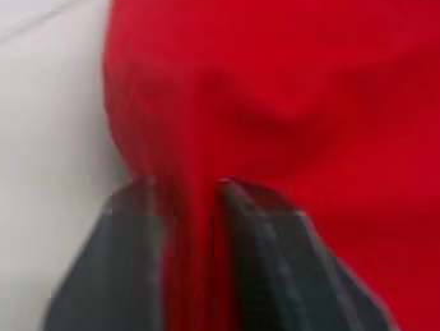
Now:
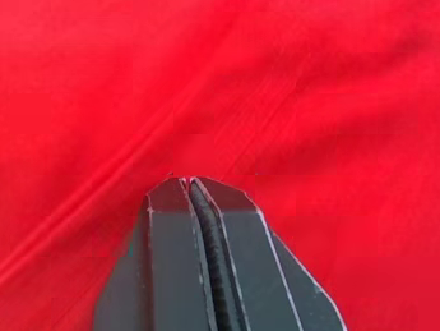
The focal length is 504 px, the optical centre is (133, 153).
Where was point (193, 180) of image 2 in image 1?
on the gripper
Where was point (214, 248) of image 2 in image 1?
on the gripper
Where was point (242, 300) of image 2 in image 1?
on the gripper
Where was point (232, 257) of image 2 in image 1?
on the gripper
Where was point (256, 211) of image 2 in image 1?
on the gripper
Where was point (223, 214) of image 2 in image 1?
on the gripper
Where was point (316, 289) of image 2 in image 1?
on the gripper
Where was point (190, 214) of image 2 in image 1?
on the gripper
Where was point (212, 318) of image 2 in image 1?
on the gripper
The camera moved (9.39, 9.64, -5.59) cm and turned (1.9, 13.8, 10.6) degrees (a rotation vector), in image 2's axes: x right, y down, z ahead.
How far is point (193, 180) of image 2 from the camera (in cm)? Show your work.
Same point in image 1: it moves with the camera, so can't triangulate
Depth by eye ≈ 8.7 cm
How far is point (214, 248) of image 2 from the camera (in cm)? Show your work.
Same point in image 1: it moves with the camera, so can't triangulate
Depth by eye ≈ 6.9 cm
